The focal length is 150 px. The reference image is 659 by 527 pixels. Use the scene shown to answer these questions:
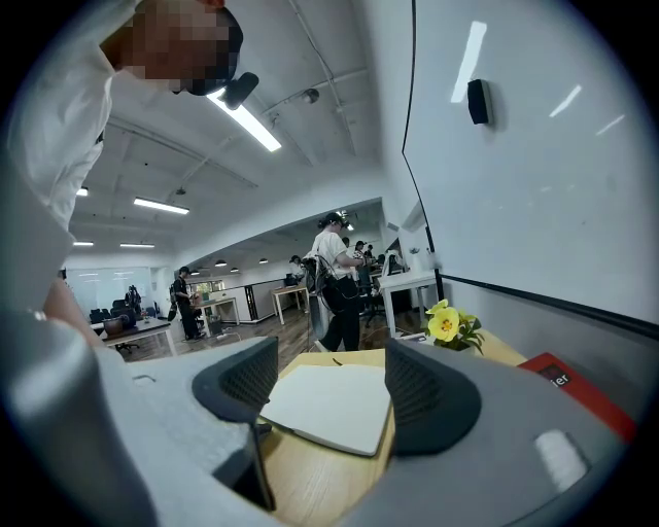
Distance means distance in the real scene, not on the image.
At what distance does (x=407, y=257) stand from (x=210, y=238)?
17.444 feet

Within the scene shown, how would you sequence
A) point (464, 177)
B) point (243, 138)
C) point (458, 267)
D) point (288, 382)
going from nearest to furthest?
1. point (288, 382)
2. point (464, 177)
3. point (458, 267)
4. point (243, 138)

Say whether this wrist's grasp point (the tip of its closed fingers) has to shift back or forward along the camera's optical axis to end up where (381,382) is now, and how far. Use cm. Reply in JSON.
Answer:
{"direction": "forward", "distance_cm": 16.4}

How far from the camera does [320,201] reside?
301.9cm

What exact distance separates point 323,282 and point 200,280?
5981mm

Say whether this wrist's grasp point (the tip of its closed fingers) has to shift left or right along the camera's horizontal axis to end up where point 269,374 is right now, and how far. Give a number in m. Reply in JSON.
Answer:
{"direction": "left", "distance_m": 0.028}

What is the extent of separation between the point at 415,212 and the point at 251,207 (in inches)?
143.50

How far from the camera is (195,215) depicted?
4.270 metres

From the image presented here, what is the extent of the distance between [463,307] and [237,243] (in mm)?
4618

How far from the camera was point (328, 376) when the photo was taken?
0.336 m

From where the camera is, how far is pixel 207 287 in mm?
4892

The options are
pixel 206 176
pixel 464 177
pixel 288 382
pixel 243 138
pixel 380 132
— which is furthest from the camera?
pixel 206 176

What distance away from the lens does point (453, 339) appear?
21.7 cm

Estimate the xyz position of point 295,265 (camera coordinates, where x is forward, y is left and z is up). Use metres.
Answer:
(4.286, 0.947, -0.045)

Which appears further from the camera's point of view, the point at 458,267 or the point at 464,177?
the point at 458,267

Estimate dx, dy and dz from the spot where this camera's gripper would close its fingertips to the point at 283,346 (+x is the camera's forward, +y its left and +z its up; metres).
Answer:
(2.088, 0.692, -1.231)

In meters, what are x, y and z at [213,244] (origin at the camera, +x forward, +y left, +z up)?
(4.091, 3.501, 0.579)

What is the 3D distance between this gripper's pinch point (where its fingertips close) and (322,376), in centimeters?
32.9

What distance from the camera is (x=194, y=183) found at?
2.805m

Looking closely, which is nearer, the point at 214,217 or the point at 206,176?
the point at 206,176

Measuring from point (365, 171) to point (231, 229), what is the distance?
3664mm

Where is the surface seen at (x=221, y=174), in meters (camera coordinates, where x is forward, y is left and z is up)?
(2.840, 2.425, 2.022)

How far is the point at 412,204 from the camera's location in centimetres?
156.5

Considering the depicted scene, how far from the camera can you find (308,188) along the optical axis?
10.174 feet

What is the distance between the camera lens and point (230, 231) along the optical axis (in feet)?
12.619

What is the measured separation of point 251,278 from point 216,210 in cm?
253.1
